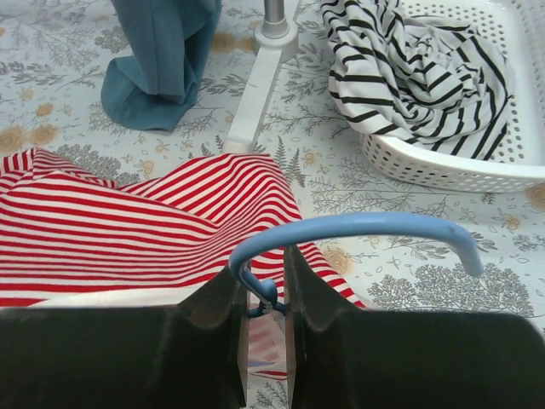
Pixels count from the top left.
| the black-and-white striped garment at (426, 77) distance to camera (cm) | 35.2 |
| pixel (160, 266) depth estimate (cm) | 28.9 |
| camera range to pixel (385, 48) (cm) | 31.3 |
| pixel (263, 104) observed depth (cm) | 38.2 |
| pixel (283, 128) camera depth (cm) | 39.1 |
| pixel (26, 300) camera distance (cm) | 25.2 |
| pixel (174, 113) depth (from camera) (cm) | 39.1 |
